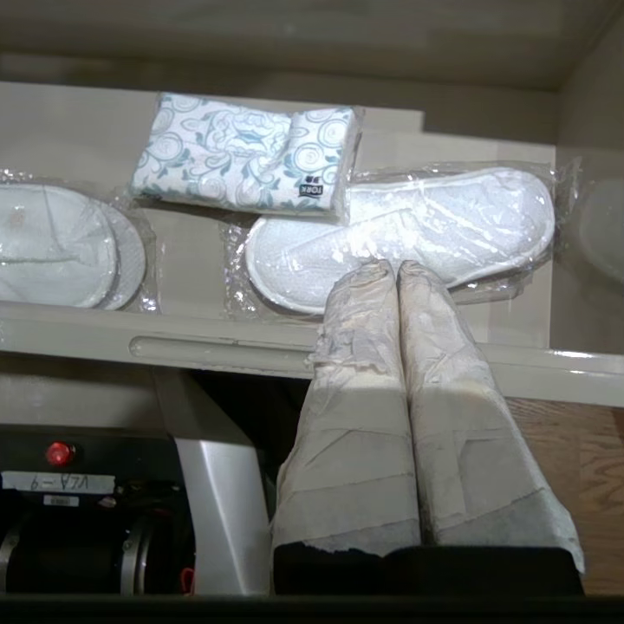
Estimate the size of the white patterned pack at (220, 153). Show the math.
Physical span ≈ 18.9 cm
Opposite edges: (145, 147), (351, 164)
Span in the image = sqrt((351 - 145)^2 + (164 - 147)^2) = 207 px
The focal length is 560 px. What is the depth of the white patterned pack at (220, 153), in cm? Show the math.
Depth = focal length * physical span / span in the image = 560 * 18.9 / 207 = 51.1 cm
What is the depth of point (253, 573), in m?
0.614
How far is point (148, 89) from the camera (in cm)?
54.7
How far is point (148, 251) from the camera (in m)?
0.524
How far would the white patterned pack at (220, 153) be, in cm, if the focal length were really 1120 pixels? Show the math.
Depth = focal length * physical span / span in the image = 1120 * 18.9 / 207 = 102.3 cm
